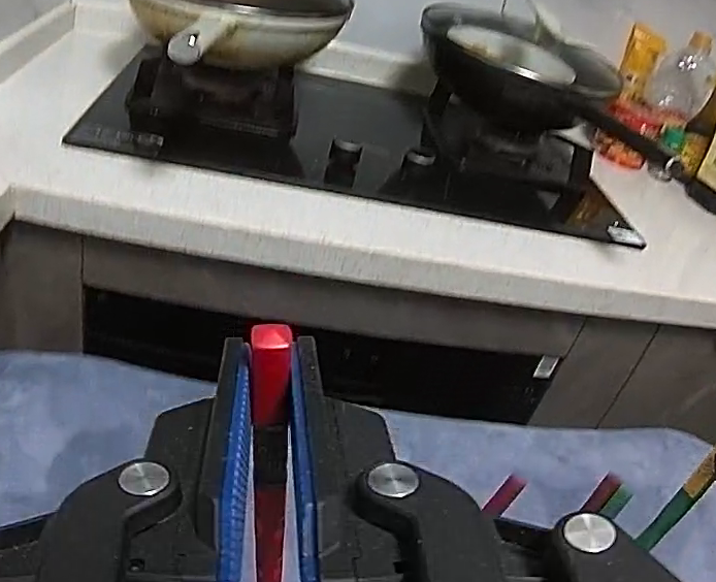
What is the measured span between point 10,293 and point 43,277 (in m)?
0.055

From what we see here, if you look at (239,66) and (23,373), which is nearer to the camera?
(23,373)

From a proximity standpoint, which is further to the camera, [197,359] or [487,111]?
[487,111]

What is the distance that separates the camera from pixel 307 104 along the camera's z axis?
932mm

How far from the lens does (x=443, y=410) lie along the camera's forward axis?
0.834 m

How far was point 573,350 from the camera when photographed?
2.585 feet

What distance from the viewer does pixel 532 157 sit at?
0.926 m

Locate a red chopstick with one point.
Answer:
(270, 512)

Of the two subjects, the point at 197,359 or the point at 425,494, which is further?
the point at 197,359

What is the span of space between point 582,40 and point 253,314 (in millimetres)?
866

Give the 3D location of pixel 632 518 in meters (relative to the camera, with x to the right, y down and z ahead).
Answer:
(0.246, 0.207, 0.502)

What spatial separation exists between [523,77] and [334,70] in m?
0.434

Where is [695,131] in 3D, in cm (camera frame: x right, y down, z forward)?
(64.7, -27.0, 105.1)

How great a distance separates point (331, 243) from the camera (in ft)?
2.117

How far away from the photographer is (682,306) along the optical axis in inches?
29.37

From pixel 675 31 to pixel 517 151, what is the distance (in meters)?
0.567

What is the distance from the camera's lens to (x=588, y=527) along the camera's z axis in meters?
0.076

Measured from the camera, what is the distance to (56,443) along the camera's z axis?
16.63 inches
